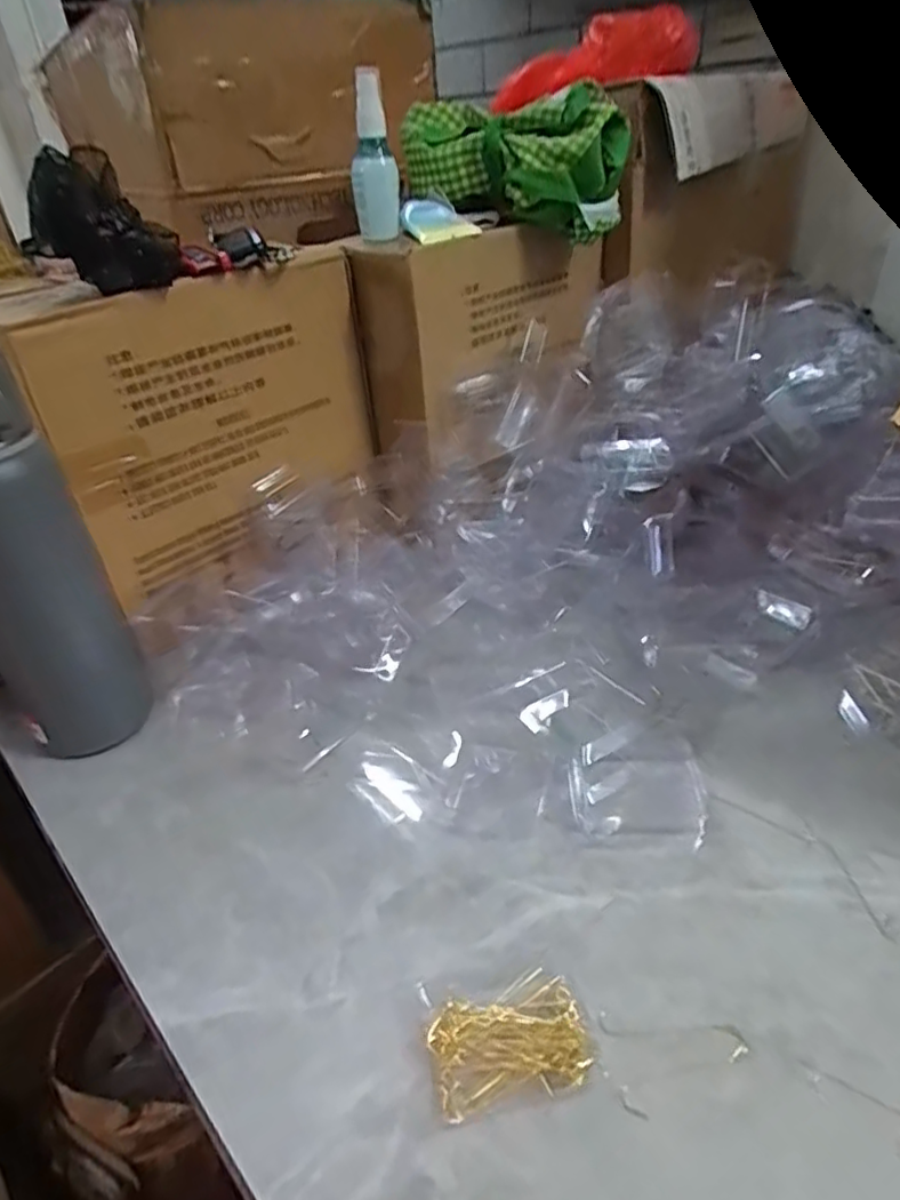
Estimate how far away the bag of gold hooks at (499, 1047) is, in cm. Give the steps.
Edges: (430, 1069), (585, 1021)
Actual size ≈ 7.4 cm
Apparent size = √((585 - 430)² + (1069 - 1021)²) = 162 px
Focal length ≈ 700 px
Distance from the camera = focal length × actual size / apparent size = 700 × 7.4 / 162 = 32.0 cm
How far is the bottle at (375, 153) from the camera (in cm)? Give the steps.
Edges: (374, 66), (374, 242)
Actual size ≈ 14.3 cm
Apparent size = 242 - 66 = 176 px
Distance from the camera = focal length × actual size / apparent size = 700 × 14.3 / 176 = 56.9 cm
